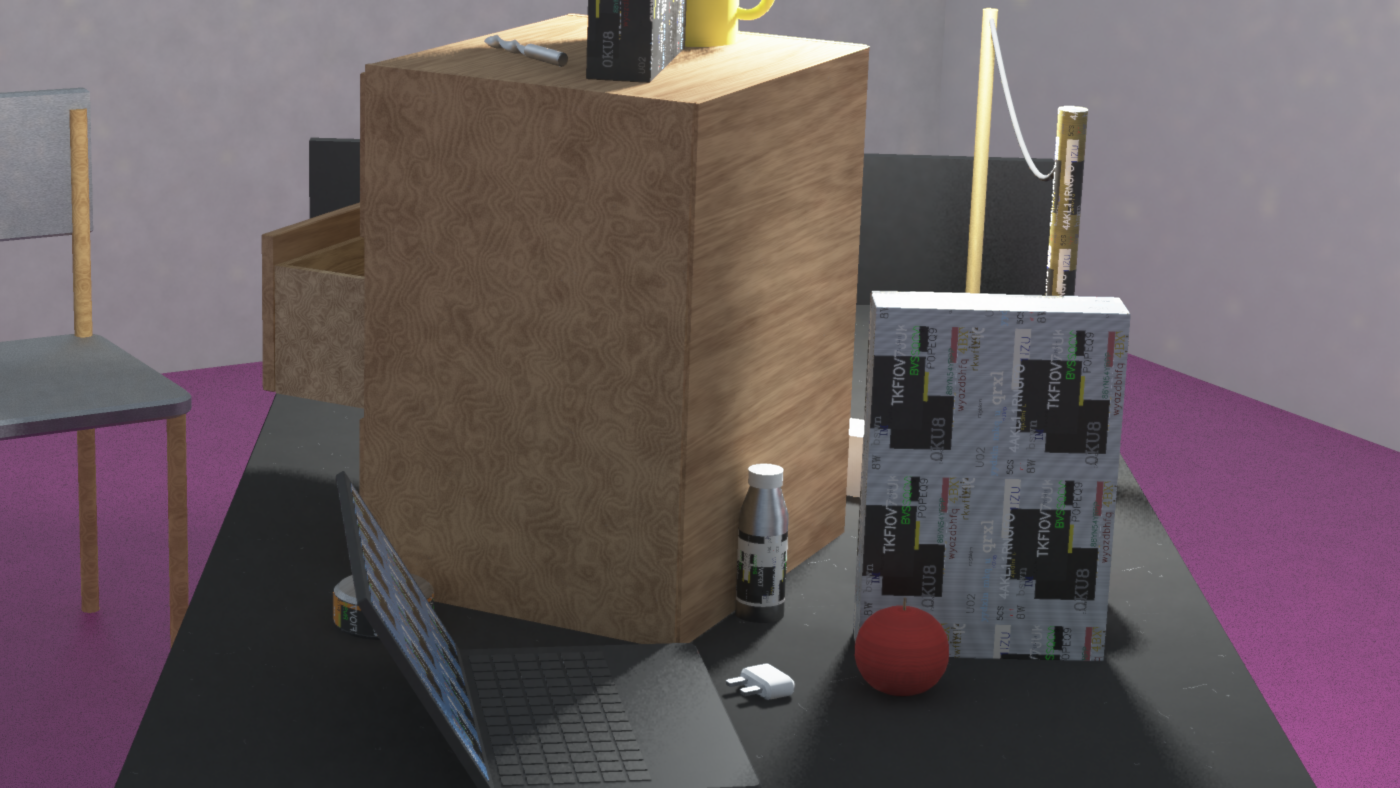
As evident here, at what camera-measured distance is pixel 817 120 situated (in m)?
2.503

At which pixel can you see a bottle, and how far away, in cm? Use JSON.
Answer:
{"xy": [762, 547], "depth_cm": 245.2}

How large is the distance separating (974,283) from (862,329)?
0.294 metres

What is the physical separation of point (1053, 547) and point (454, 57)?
664mm

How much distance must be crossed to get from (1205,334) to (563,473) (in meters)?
3.951

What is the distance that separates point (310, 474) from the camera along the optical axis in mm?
2833

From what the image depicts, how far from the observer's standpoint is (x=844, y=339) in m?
2.642

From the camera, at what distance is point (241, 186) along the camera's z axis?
5.939 m

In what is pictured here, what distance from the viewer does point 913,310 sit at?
91.36 inches

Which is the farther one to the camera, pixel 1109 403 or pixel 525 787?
pixel 1109 403

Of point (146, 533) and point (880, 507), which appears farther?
point (146, 533)

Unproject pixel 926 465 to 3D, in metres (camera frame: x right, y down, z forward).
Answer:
(0.188, 0.059, 2.358)

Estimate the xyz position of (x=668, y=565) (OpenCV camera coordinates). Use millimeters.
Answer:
(-26, 144, 2382)

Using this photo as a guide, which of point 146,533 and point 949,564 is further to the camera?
point 146,533

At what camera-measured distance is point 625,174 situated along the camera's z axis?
91.06 inches

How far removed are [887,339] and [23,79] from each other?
3.671 m

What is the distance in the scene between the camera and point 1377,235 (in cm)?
569.2

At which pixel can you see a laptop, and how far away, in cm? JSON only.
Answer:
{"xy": [547, 693], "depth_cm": 226.5}

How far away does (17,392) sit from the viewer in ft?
13.584
